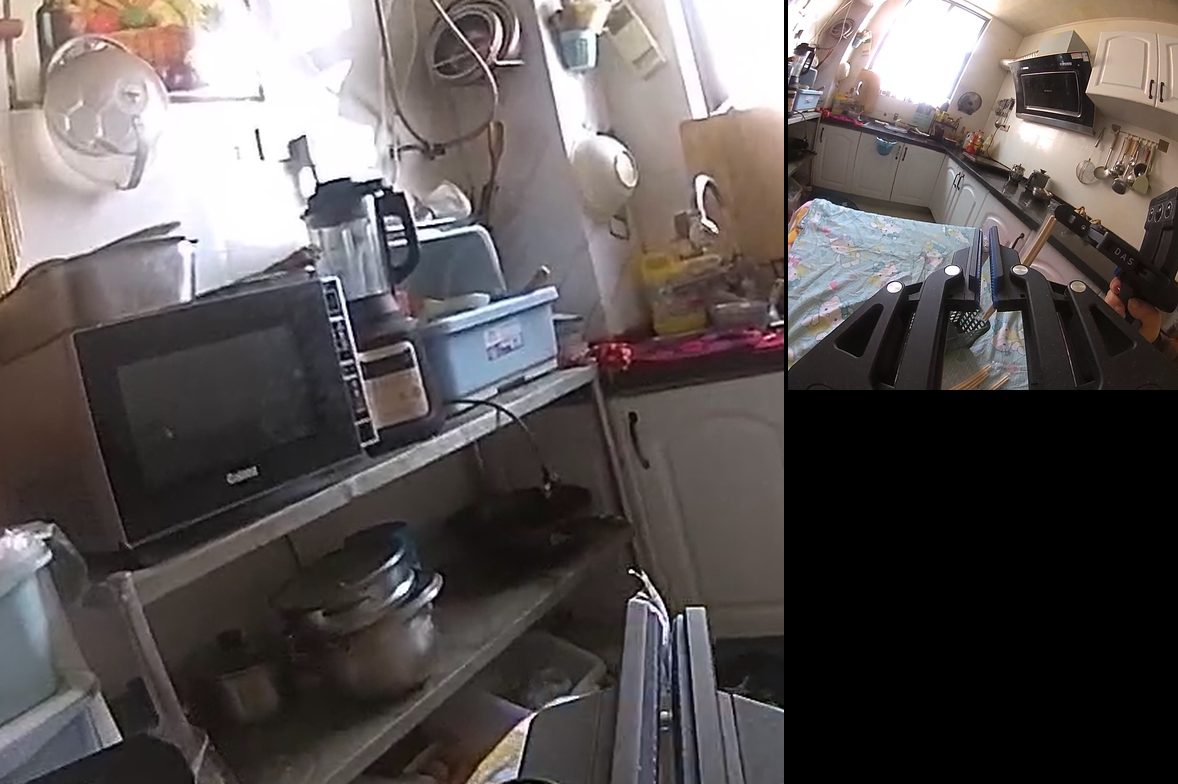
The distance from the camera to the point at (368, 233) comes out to 4.7ft.
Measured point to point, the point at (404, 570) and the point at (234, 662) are 1.0ft apart.
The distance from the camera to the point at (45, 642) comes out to 3.0ft.
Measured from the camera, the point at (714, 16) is 6.9ft away.
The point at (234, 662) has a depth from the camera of 4.3ft.
